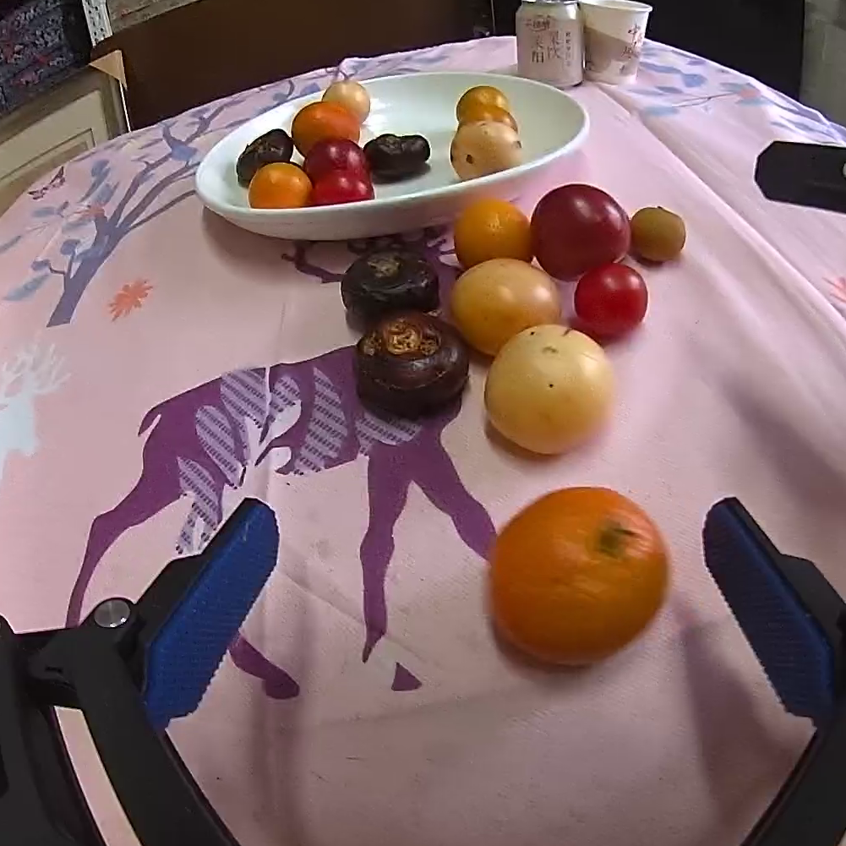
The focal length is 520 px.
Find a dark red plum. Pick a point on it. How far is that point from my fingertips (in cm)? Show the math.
Where the fingertips would meet: pixel (487, 496), depth ≈ 13.1 cm
Dark red plum: pixel (579, 231), depth ≈ 19.8 cm
Forward = object depth − fingertip depth = 19.8 − 13.1 = 6.7 cm
Right of the fingertips ≈ 3.6 cm
Down from the fingertips ≈ -8.6 cm
Straight-line distance = √(forward² + right² + down²) = √(6.7² + 3.6² + (-8.6)²) = 11.5 cm
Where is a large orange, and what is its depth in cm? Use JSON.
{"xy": [579, 575], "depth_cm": 10.6}
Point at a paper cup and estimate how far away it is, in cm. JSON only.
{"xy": [613, 38], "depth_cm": 41.9}
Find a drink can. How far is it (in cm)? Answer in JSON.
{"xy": [549, 40], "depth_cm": 41.6}
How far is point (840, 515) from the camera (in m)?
0.140
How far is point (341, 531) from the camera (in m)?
0.153
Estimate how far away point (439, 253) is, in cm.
25.4
